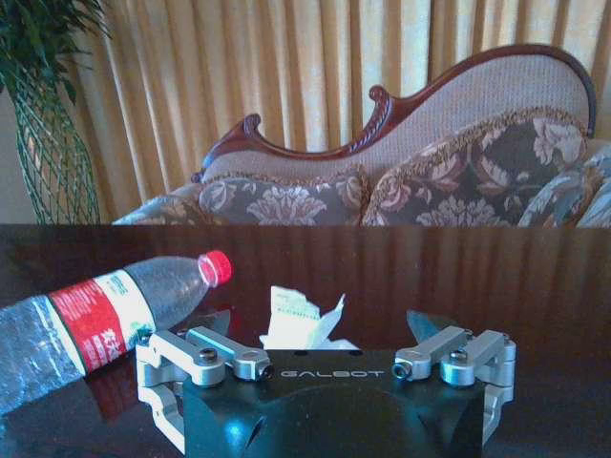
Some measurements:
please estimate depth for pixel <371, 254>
43.4 centimeters

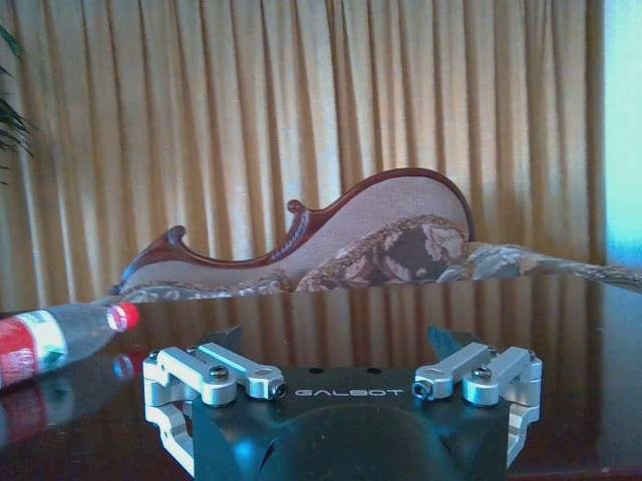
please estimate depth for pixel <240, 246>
236.2 centimeters

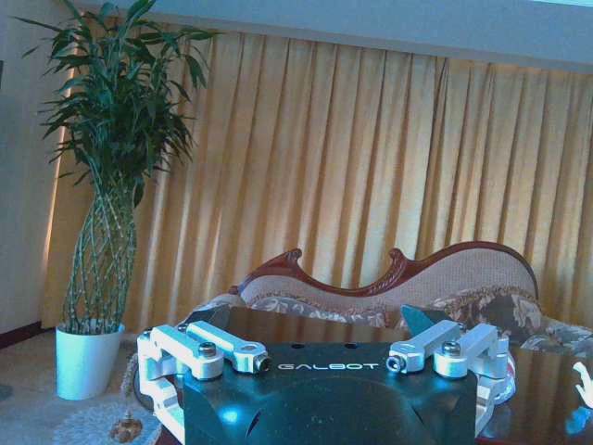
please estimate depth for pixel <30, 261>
248.2 centimeters

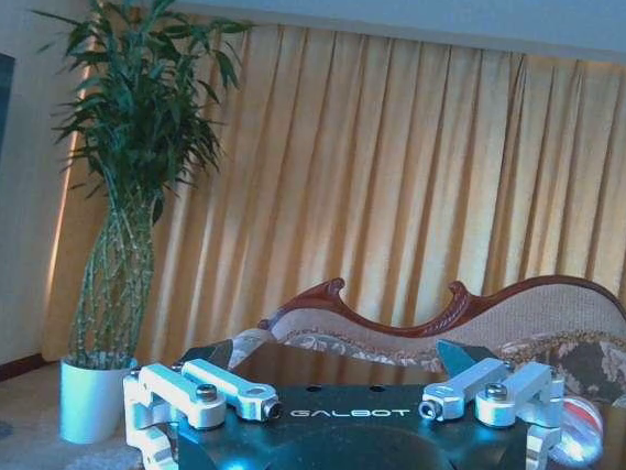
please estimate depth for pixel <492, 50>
258.3 centimeters

